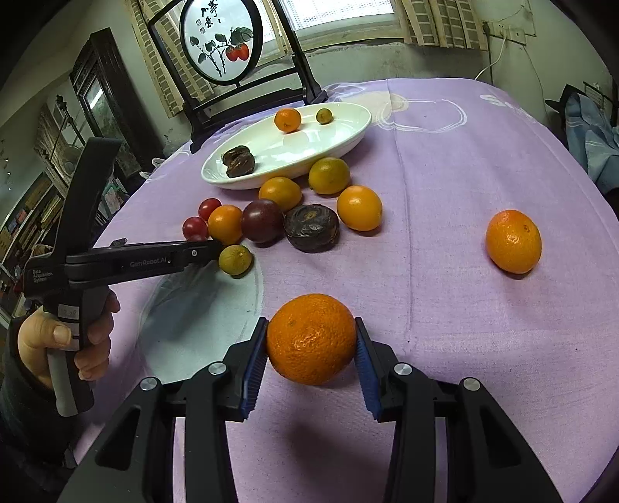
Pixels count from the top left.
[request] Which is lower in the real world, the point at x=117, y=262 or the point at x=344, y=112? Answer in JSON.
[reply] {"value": "point at x=344, y=112"}
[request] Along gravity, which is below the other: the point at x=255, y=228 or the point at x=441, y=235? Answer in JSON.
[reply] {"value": "point at x=441, y=235"}
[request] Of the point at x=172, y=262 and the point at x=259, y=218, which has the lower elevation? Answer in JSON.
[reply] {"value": "point at x=259, y=218"}
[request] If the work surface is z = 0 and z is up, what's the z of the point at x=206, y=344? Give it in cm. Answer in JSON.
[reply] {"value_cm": 0.0}
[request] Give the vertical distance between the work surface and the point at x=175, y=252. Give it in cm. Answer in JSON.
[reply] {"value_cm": 6.2}
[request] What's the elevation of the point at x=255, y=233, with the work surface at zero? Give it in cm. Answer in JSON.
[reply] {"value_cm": 1.9}
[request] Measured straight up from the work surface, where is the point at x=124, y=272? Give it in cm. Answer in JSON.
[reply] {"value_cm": 8.3}
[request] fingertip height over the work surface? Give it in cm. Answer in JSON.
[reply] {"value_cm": 1.7}
